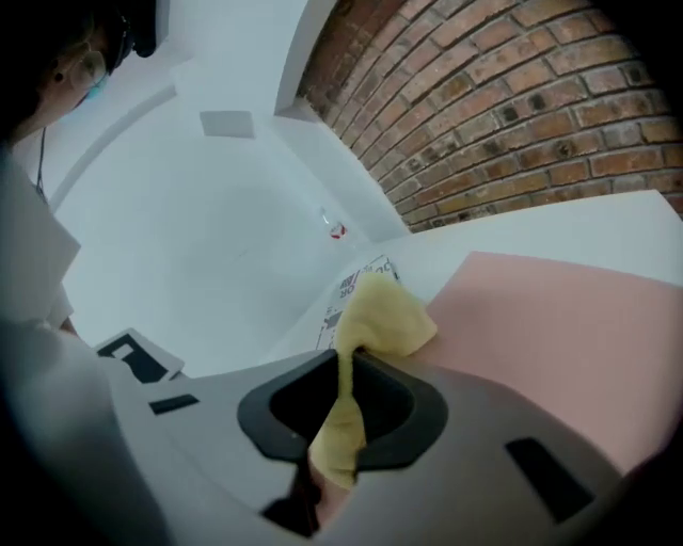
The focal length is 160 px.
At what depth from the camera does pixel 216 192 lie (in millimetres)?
505

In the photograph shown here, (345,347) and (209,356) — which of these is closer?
(345,347)

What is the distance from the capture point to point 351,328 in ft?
0.35

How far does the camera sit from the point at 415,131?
1.209 feet

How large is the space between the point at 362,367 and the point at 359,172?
0.68m

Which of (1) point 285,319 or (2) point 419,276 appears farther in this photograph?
(1) point 285,319

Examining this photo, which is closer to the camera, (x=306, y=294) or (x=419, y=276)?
(x=419, y=276)

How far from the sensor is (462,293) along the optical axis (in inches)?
5.24

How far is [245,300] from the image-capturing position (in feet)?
1.72

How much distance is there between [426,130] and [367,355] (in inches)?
22.01

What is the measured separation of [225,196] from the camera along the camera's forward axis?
0.52 meters

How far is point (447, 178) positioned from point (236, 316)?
0.84 m

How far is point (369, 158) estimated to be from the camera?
21.46 inches

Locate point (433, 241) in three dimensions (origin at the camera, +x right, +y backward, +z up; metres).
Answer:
(0.198, -0.333, 0.062)

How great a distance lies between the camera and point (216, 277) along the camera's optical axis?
501 mm

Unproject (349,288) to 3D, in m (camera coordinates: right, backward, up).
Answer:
(0.010, -0.366, -0.044)

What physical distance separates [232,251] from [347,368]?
2.026ft
